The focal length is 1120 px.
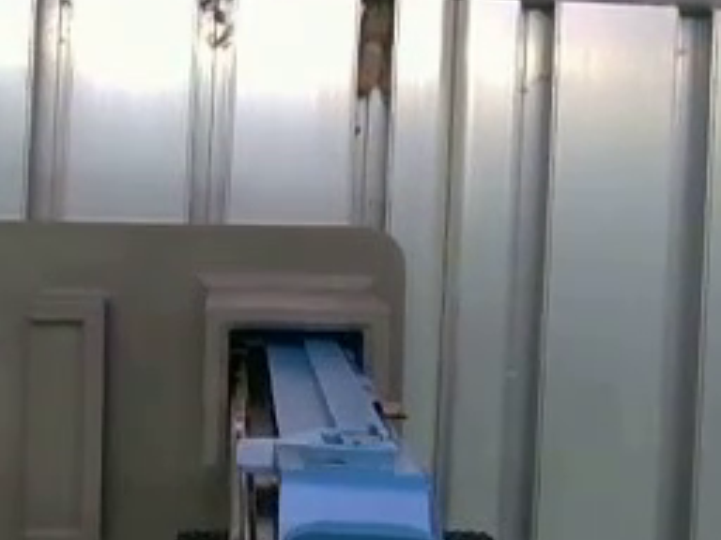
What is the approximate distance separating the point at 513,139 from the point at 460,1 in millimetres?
37

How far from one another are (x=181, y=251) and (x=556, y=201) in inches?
3.70

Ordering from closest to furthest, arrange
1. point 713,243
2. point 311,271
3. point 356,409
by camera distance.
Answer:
point 356,409 < point 311,271 < point 713,243

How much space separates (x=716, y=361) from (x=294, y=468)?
0.586ft

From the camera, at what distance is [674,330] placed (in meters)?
0.291

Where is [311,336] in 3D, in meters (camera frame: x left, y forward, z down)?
(0.011, 0.234, 0.013)

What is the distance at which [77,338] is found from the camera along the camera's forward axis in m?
0.258

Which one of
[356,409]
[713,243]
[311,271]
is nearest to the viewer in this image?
[356,409]

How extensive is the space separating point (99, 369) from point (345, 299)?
0.060 meters

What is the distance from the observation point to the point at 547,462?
0.289 meters

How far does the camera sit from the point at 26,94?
0.266m

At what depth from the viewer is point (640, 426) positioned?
291 mm

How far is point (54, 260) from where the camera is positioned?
0.260m

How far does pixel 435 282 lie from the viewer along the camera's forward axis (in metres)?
0.282

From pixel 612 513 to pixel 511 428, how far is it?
0.033 m

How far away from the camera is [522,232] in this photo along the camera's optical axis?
28.5cm

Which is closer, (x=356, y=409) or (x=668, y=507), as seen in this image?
(x=356, y=409)

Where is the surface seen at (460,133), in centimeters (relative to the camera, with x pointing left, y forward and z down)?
(-2.5, 28.1, -3.4)

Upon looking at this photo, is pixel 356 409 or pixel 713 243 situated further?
pixel 713 243

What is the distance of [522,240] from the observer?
285 millimetres

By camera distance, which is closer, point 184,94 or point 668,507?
point 184,94

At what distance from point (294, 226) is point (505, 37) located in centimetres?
7.1

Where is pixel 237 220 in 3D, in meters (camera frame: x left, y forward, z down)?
(0.030, 0.274, -0.012)
